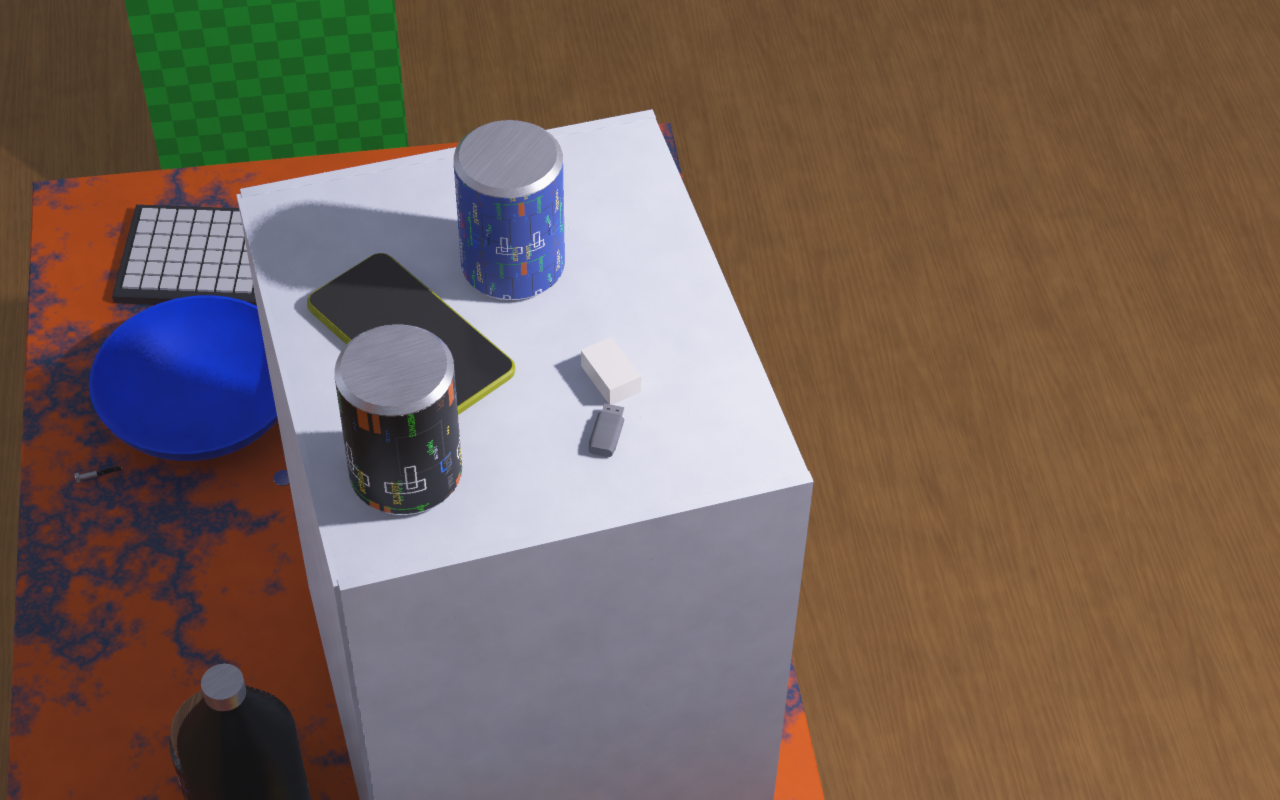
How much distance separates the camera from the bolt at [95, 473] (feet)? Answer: It's roughly 6.7 feet from the lens.
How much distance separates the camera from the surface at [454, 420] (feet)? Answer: It's roughly 4.5 feet from the lens.
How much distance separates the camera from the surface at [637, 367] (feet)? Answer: It's roughly 4.9 feet from the lens.
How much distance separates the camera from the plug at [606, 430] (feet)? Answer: It's roughly 4.7 feet from the lens.
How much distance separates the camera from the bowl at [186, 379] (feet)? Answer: It's roughly 7.0 feet from the lens.
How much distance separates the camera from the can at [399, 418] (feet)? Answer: It's roughly 4.3 feet from the lens.
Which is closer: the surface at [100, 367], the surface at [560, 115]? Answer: The surface at [100, 367] is nearer the lens.
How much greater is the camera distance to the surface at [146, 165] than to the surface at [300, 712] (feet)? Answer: About 4.9 feet.
